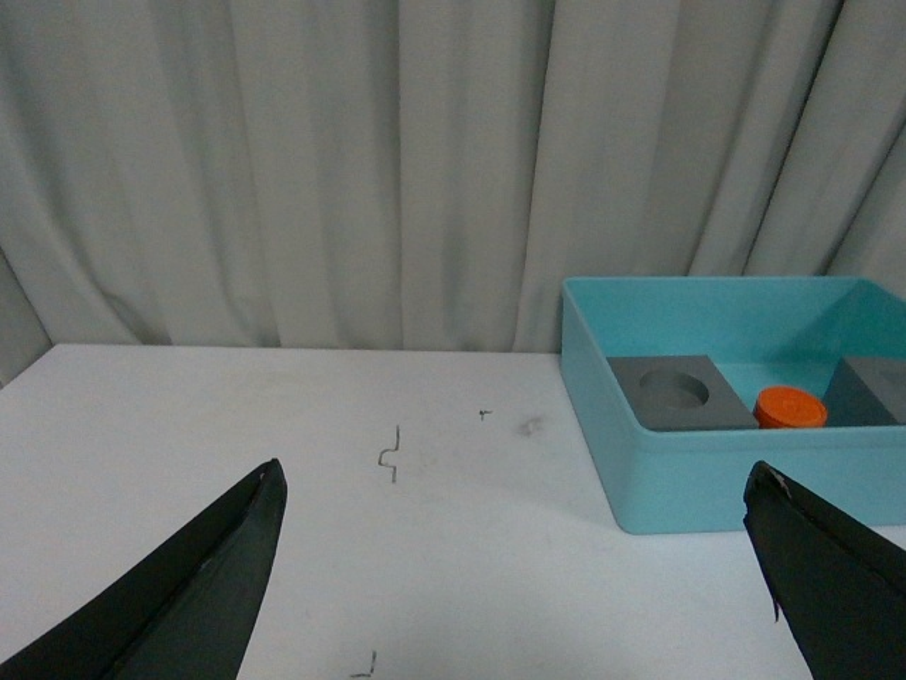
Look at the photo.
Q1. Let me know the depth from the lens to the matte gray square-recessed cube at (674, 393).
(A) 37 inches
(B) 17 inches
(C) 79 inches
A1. B

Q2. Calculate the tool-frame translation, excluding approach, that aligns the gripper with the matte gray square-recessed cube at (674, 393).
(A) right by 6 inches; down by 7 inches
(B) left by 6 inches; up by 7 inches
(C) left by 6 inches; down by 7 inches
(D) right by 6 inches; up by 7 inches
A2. A

